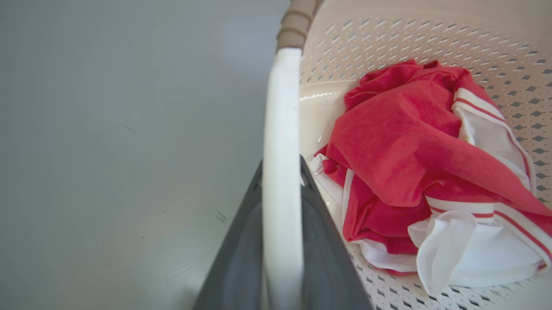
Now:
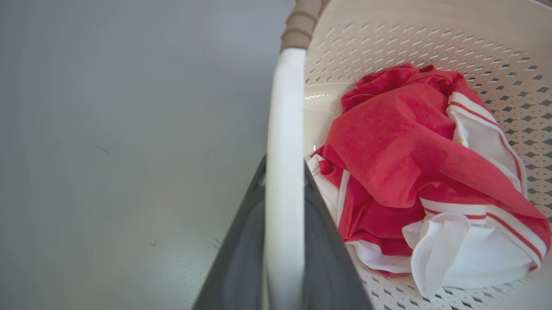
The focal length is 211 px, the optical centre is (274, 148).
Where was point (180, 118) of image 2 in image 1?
[194, 97]
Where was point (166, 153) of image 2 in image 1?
[186, 117]
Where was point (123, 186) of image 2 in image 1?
[159, 134]
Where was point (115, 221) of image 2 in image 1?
[153, 155]
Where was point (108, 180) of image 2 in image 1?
[151, 130]
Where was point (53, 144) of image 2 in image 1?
[121, 108]
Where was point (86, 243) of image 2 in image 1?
[135, 166]
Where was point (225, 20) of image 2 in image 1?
[223, 42]
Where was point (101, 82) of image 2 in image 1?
[151, 75]
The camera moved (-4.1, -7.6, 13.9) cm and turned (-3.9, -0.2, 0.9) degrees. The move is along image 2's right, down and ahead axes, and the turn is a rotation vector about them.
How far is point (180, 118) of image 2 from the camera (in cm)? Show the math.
In image 1: (194, 97)
Lens distortion: small
With the camera's turn undone = (194, 97) rotated by (3.9, 0.2, -0.9) degrees = (192, 83)
Shift in y = 83 - 118 = -35 px
Pixels from centre = 83 - 148 = -65 px
Depth = (focal length * move down - pixels from centre * move ahead) / shift = (211 * (-7.6) - (-65) * 13.9) / (-35) = (-1603.6 - (-903.5)) / (-35) = -700.1 / (-35) = 20.0 cm
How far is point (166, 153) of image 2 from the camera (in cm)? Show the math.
In image 1: (186, 117)
Lens distortion: small
With the camera's turn undone = (186, 117) rotated by (3.9, 0.2, -0.9) degrees = (185, 104)
Shift in y = 104 - 153 = -49 px
Pixels from centre = 104 - 148 = -44 px
Depth = (focal length * move down - pixels from centre * move ahead) / shift = (211 * (-7.6) - (-44) * 13.9) / (-49) = (-1603.6 - (-611.6)) / (-49) = -992 / (-49) = 20.2 cm
